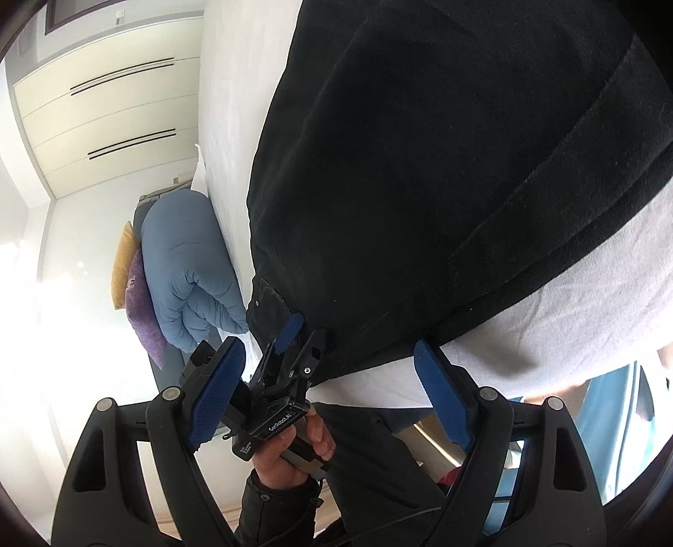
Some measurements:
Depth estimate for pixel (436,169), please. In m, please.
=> 0.102 metres.
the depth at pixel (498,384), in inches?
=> 4.1 inches.
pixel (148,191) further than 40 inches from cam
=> Yes.
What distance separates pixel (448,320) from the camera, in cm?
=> 12.2 centimetres.
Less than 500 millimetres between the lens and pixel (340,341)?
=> Yes.
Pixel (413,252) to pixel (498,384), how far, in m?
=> 0.086 metres.
